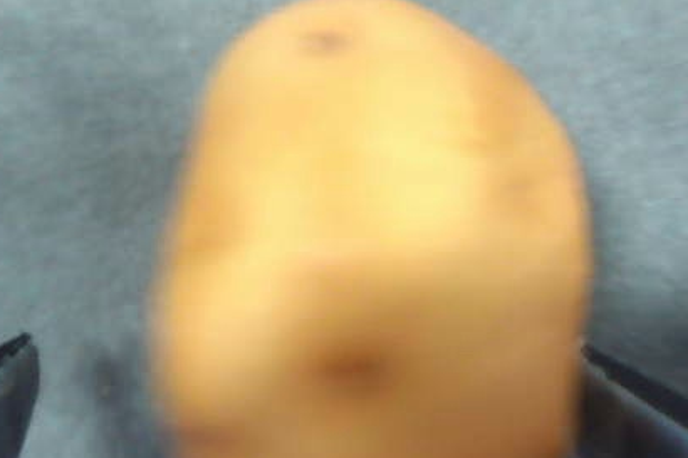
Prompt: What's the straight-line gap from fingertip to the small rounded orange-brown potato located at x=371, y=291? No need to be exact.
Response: Something like 4 centimetres.

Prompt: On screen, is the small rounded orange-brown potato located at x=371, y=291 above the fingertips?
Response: Yes.

